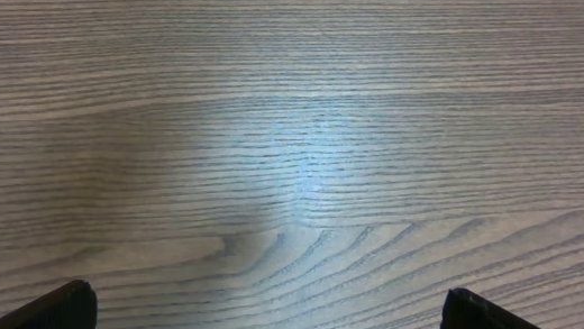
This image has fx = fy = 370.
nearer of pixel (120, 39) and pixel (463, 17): pixel (120, 39)
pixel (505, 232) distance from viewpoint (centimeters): 28
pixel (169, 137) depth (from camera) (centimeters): 23
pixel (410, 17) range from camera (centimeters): 26
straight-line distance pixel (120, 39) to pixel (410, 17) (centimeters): 19
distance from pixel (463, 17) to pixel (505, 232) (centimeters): 16
